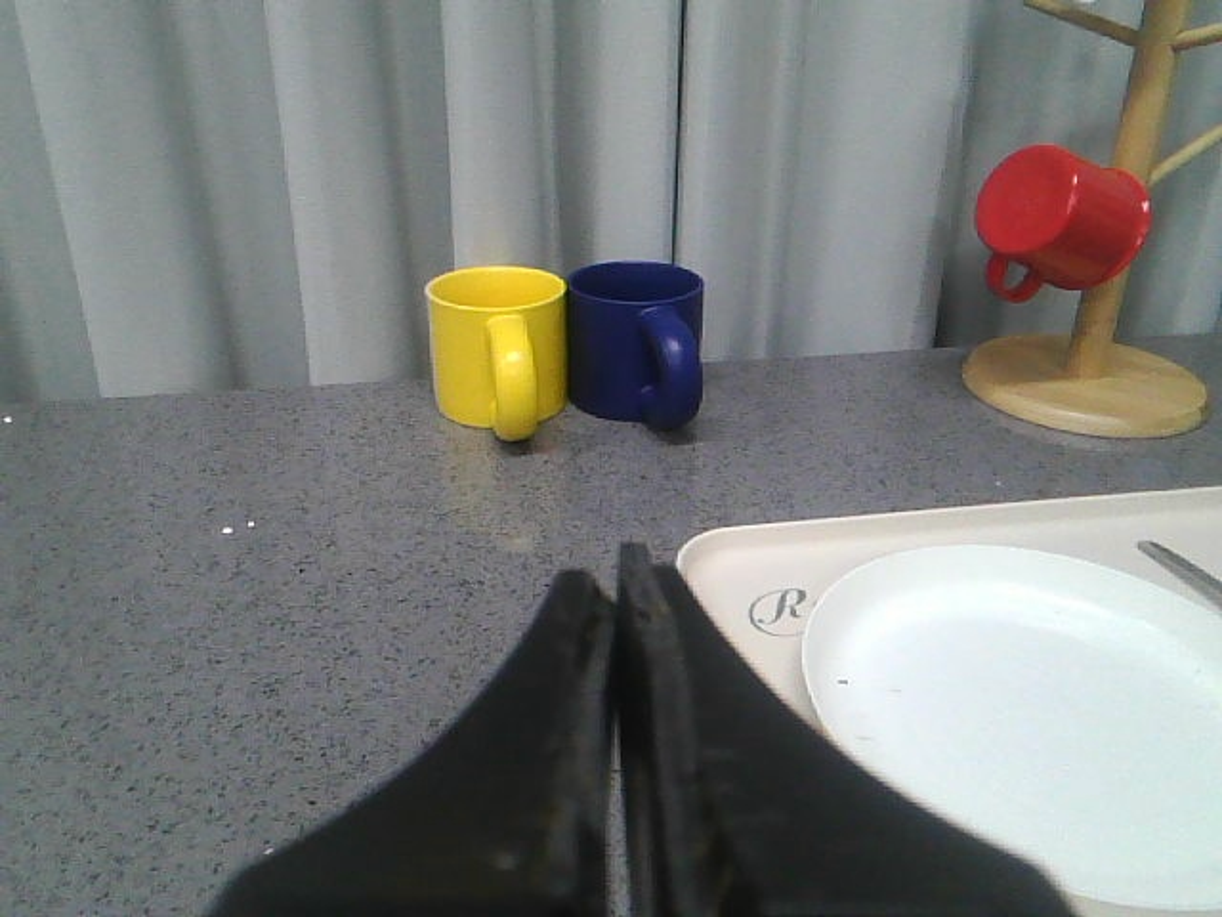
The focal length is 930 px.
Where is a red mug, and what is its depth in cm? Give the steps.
Pixel: (1058, 214)
Edge pixels: (1050, 146), (1077, 289)
Size in pixels = sqrt((1077 - 1050)**2 + (289 - 146)**2) = 146 px
True size ~ 8.7 cm
Depth = focal length * true size / size in pixels = 930 * 8.7 / 146 = 55.4 cm
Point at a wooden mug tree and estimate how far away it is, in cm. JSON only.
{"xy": [1079, 383], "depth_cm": 62.3}
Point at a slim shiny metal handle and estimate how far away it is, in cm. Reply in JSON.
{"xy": [1190, 574], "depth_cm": 44.2}
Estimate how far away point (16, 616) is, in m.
0.42
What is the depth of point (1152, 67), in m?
0.54
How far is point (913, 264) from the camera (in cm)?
67.8
